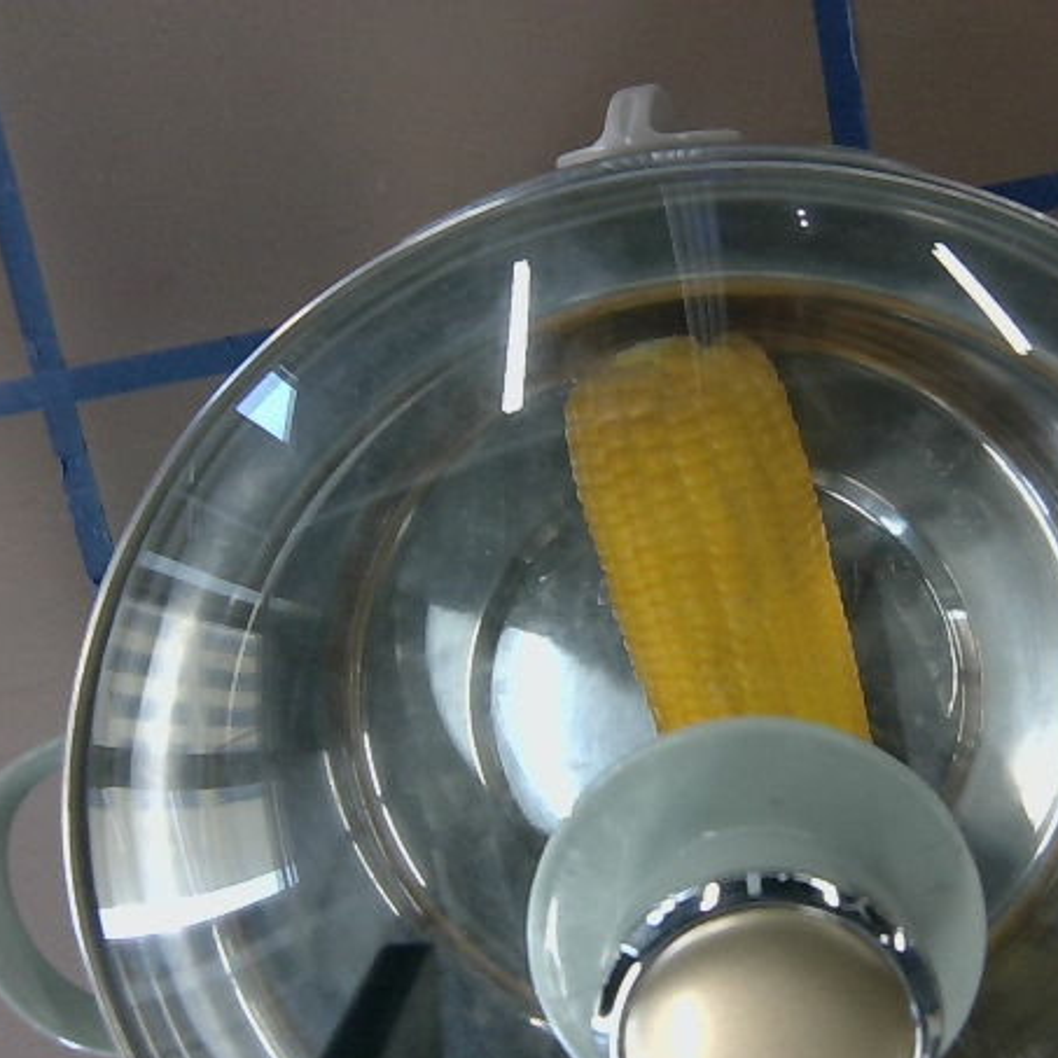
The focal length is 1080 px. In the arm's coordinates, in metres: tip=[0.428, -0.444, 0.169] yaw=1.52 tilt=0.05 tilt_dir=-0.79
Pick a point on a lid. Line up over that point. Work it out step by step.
Lid: pixel (358, 687)
Where the gripper would land: (759, 959)
Error right in the image ≈ -0.088 m
Error up in the image ≈ 0.019 m
Image right, in the arm's axes = (cos(yaw), sin(yaw)) = (cos(1.52), sin(1.52)) = (0.051, 0.999)
Image up, in the arm's axes = (-sin(yaw), cos(yaw)) = (-0.999, 0.051)
Move = error right × image right + error up × image up = -0.088 × (0.051, 0.999) + 0.019 × (-0.999, 0.051) = (-0.023, -0.087) m
New position = tip + move = (0.428, -0.444) + (-0.023, -0.087) = (0.405, -0.531) m
Distance to move = √((-0.023)² + (-0.087)²) = 0.090 m
Lined up before moving (within 0.02 m)? 0.090 ≥ 0.02, so no
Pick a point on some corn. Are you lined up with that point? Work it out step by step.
Corn: pixel (690, 465)
Where the gripper would land: (759, 959)
Error right in the image ≈ -0.011 m
Error up in the image ≈ 0.070 m
Image right, in the arm's axes = (cos(yaw), sin(yaw)) = (cos(1.52), sin(1.52)) = (0.051, 0.999)
Image up, in the arm's axes = (-sin(yaw), cos(yaw)) = (-0.999, 0.051)
Move = error right × image right + error up × image up = -0.011 × (0.051, 0.999) + 0.070 × (-0.999, 0.051) = (-0.070, -0.007) m
New position = tip + move = (0.428, -0.444) + (-0.070, -0.007) = (0.358, -0.451) m
Distance to move = √((-0.070)² + (-0.007)²) = 0.070 m
Lined up (within 0.02 m)? 0.070 ≥ 0.02, so no
